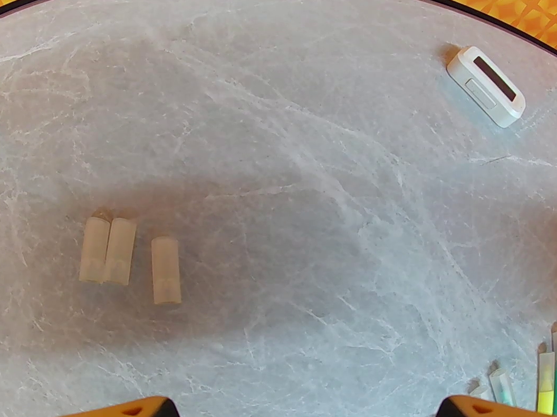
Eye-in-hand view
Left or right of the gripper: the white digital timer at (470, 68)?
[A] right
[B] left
A

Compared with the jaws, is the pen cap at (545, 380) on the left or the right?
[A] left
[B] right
B

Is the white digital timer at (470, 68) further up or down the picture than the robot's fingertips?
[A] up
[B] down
A

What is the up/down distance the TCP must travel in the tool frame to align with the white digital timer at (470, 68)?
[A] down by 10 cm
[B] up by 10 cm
B

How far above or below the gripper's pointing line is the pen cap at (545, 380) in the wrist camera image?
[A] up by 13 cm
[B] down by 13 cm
B

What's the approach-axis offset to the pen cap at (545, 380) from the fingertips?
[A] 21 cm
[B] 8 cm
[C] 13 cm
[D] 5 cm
B

